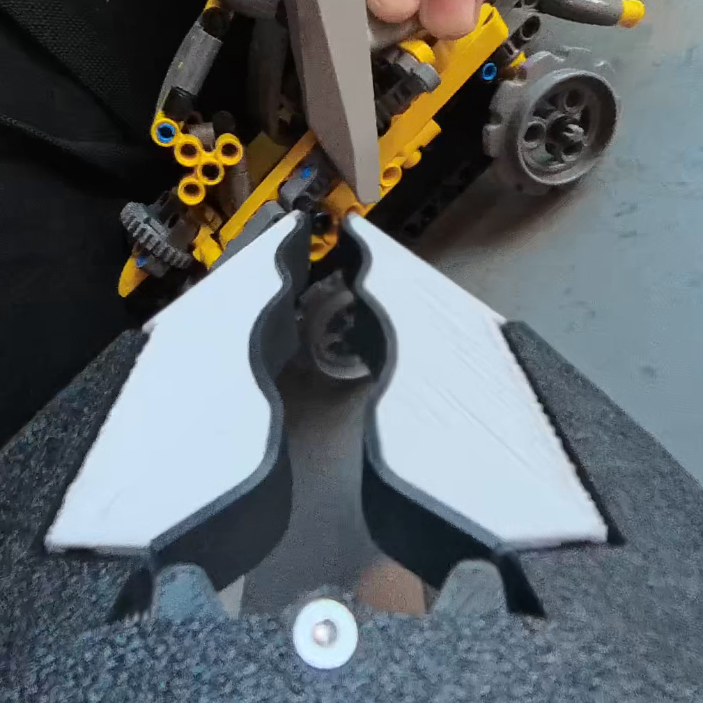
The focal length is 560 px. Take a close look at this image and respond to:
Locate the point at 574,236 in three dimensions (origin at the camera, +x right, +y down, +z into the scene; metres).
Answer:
(0.062, -0.034, 0.158)

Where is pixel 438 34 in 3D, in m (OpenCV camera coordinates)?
(0.022, -0.081, 0.134)

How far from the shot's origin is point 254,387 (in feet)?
0.276

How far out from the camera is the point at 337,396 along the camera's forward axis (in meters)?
0.192

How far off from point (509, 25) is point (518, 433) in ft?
0.390

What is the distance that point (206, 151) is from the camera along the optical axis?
15.5cm

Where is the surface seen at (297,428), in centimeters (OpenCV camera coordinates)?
(-1.9, 2.5, 19.8)

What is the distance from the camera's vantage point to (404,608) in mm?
154

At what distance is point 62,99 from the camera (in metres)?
0.164

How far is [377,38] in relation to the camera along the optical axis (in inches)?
5.15

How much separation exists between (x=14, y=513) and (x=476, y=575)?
0.053m

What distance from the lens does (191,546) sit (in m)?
0.067

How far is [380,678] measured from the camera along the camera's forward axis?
5.3cm

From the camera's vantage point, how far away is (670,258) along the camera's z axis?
14.0cm
